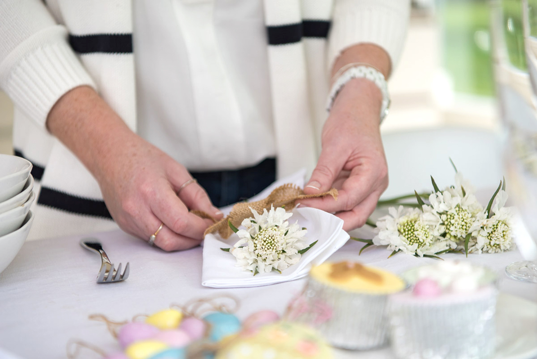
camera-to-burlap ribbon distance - 71.5 cm
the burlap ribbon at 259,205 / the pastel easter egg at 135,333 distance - 24.3 cm
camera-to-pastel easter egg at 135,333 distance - 50.3 cm
